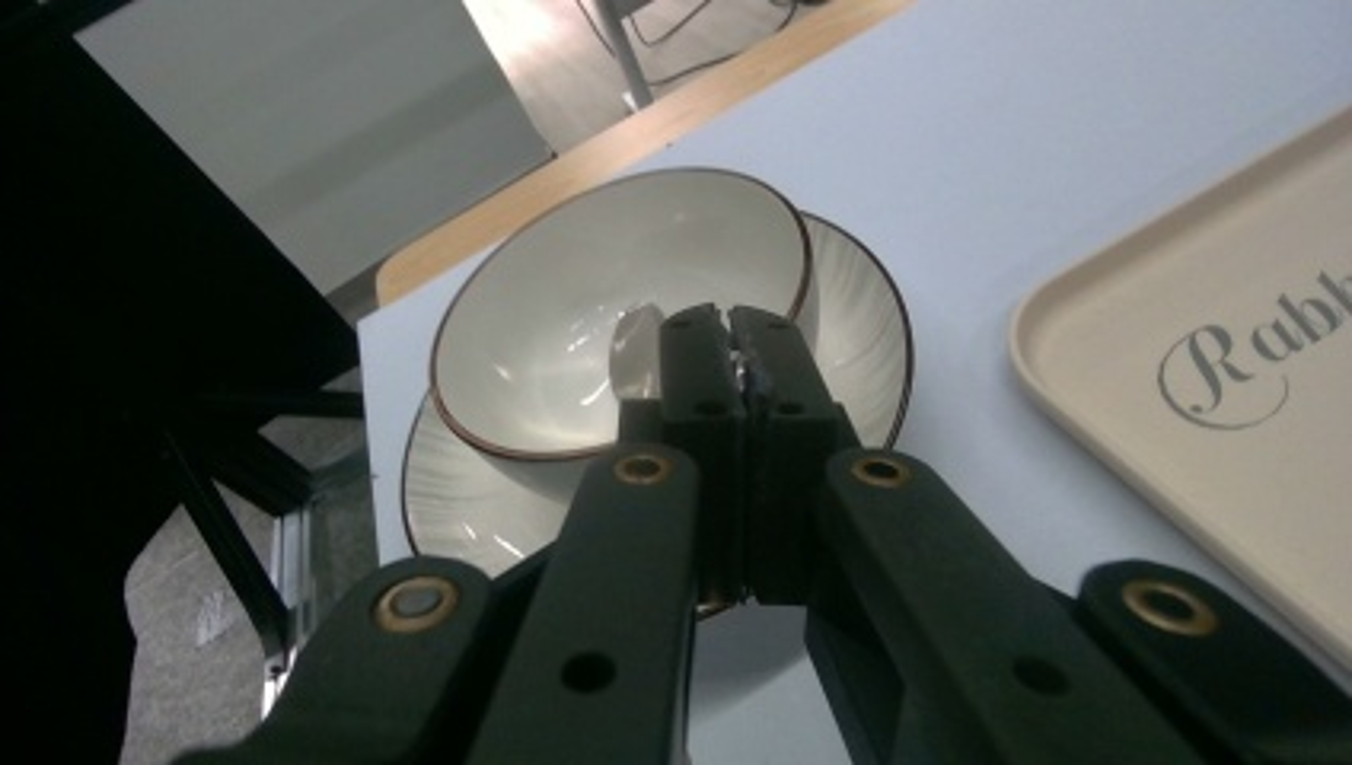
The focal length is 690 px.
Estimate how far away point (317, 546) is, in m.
1.22
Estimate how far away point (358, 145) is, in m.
1.47
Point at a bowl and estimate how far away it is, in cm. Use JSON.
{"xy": [683, 237], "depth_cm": 22.7}
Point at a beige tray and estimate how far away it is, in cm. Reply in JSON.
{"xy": [1181, 342], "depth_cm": 20.2}
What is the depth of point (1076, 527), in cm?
18.2
